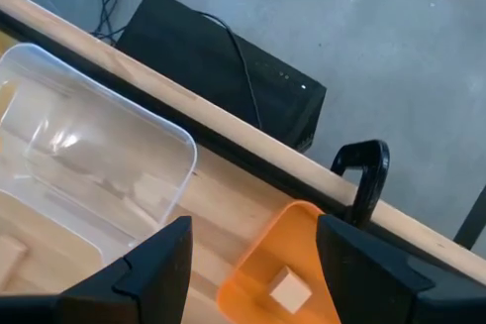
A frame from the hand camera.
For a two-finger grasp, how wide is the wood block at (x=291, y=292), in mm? 38 millimeters
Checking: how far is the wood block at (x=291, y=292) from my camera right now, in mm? Its depth is about 334 millimeters.
